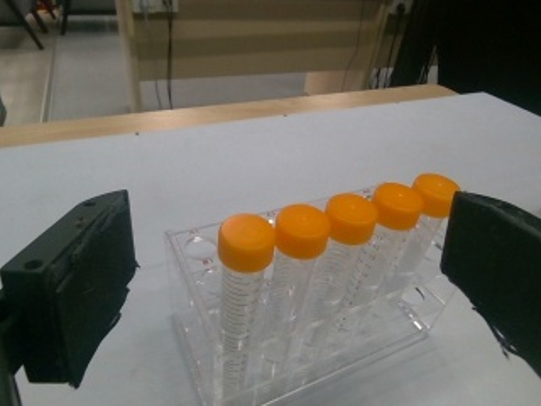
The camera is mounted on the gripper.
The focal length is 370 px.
is the orange cap at pixel x=245, y=232 over 0.33 inches wide

Yes.

Say the depth of the orange cap at pixel x=245, y=232. Round it.

5 inches.

